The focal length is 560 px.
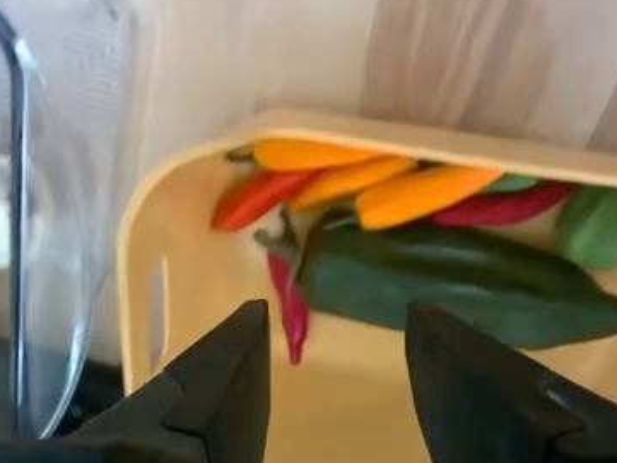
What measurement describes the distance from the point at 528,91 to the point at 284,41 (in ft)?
0.292

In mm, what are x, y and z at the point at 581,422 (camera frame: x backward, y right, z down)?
(-62, 30, 21)

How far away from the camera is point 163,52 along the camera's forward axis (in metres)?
0.202

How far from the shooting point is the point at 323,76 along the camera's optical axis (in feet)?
0.665

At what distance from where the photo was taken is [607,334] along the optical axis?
0.683 ft

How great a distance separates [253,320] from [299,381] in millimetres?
167

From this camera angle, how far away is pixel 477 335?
0.294ft

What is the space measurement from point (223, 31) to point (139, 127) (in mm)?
51

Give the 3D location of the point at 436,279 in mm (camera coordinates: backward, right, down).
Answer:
(-204, 46, 17)

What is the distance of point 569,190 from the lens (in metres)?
0.209

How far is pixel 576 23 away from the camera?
0.188 m

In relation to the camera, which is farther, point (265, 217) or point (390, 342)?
point (390, 342)

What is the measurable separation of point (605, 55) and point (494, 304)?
0.309 ft

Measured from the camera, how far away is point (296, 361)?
0.256 metres

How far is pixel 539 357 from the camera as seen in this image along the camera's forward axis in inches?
9.86

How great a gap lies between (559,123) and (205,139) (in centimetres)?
13.3

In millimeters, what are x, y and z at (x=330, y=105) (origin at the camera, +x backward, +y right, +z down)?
(-208, 8, -47)

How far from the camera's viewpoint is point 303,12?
0.632 feet

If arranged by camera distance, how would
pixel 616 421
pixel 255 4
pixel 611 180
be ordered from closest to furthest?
pixel 616 421 < pixel 611 180 < pixel 255 4

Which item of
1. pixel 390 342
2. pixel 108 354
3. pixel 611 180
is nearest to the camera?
pixel 611 180

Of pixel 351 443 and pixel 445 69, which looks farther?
pixel 351 443

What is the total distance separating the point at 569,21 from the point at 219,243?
0.152 m

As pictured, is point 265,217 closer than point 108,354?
Yes
